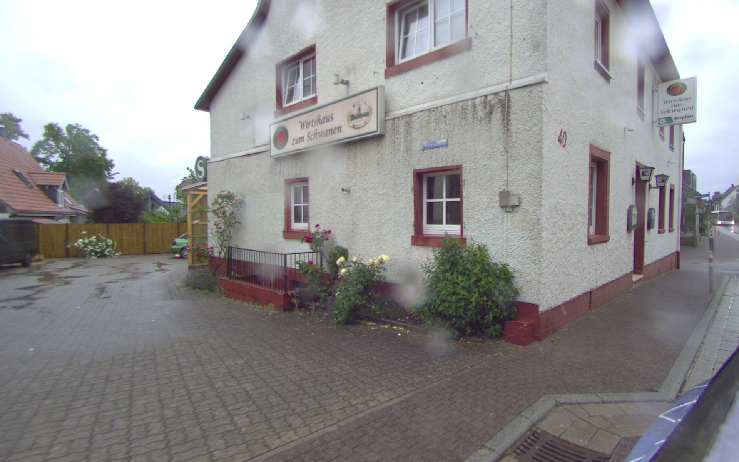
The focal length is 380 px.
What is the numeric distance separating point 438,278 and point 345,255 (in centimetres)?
248

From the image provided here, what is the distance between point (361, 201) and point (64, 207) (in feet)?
108

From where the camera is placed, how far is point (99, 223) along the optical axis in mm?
22653

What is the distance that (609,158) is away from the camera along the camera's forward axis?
7064mm

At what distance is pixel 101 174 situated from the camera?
2422 inches

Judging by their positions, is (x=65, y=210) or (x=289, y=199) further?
(x=65, y=210)

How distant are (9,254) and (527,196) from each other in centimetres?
1924

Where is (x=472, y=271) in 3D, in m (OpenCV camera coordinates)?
(1.40, 0.56, 4.97)

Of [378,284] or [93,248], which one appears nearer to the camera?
[378,284]

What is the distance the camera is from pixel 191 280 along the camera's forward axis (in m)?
10.7

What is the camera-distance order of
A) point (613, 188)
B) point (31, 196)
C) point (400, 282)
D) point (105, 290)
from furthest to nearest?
point (31, 196)
point (105, 290)
point (613, 188)
point (400, 282)

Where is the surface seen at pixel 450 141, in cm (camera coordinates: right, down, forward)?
(129, -122, 571)

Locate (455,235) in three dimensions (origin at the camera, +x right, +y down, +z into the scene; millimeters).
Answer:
(1388, 125, 5860)

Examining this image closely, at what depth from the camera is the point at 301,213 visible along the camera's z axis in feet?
28.8

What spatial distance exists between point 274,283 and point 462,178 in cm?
570

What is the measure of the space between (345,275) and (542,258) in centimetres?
297

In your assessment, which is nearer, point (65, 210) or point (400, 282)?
point (400, 282)

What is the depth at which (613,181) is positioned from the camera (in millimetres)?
7213

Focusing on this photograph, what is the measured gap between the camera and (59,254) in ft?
70.0

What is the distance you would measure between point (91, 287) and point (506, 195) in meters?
11.8

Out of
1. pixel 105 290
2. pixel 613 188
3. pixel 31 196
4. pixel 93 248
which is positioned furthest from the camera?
pixel 31 196

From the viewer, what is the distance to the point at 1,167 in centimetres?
2426

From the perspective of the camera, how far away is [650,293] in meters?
7.98
